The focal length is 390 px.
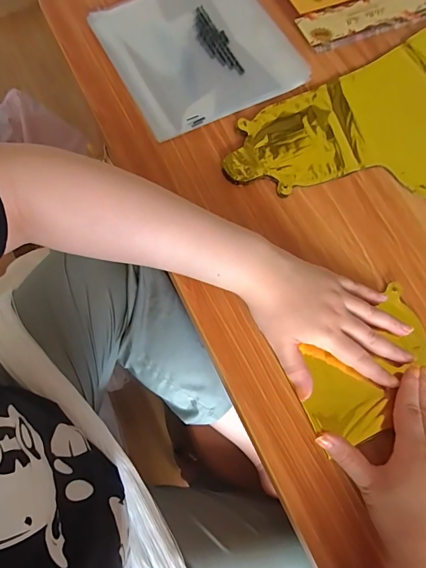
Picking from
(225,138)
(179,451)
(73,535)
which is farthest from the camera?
(179,451)

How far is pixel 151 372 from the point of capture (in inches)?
22.35

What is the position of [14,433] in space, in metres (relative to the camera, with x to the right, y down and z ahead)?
(-0.153, 0.116, 0.278)

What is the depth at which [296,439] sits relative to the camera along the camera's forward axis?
348 millimetres

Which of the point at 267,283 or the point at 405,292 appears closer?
the point at 267,283

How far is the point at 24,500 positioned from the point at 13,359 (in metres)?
0.32

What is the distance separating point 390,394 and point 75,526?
30.1cm

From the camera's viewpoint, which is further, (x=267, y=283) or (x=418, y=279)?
(x=418, y=279)

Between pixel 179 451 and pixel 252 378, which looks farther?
pixel 179 451

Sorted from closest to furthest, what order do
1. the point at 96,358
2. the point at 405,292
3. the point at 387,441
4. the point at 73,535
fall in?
the point at 73,535 < the point at 387,441 < the point at 405,292 < the point at 96,358

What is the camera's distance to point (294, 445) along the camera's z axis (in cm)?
34.8

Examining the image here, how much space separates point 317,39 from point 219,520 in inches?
25.55

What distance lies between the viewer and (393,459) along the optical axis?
32.5 cm

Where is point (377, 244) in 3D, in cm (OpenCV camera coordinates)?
(17.5, -4.0, 43.3)

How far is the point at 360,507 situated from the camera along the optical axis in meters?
0.32

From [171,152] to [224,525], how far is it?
0.50 meters

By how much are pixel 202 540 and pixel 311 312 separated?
365mm

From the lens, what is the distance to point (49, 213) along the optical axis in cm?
31.1

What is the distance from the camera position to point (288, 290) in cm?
34.8

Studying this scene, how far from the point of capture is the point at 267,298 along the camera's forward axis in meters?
0.35

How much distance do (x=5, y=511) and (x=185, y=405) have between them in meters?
0.38

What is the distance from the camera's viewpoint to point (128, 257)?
356mm

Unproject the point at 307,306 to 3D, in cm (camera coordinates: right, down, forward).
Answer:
(8.4, 2.1, 35.4)
